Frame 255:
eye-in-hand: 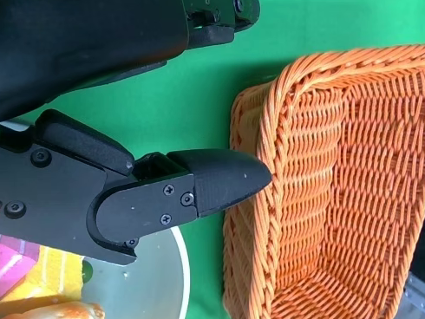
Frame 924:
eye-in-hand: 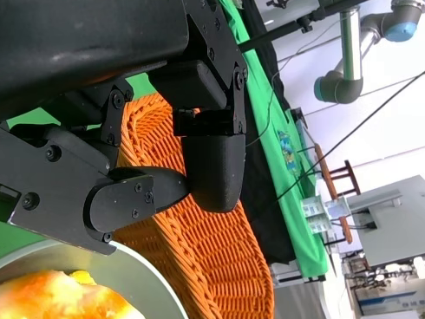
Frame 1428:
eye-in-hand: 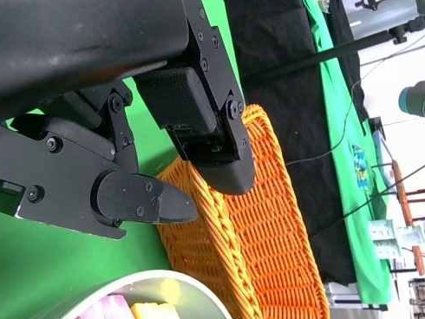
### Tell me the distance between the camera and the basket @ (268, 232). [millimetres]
428 millimeters

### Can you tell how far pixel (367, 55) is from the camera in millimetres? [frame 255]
201 millimeters

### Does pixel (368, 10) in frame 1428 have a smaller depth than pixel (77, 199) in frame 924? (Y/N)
N

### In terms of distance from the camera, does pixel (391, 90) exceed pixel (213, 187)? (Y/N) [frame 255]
Y

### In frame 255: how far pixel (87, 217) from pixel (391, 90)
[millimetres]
278 millimeters

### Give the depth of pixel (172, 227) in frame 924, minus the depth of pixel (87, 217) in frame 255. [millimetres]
156 millimeters

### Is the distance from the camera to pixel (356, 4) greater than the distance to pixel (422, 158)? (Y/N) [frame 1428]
N

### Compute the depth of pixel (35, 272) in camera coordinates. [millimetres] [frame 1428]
219 millimeters

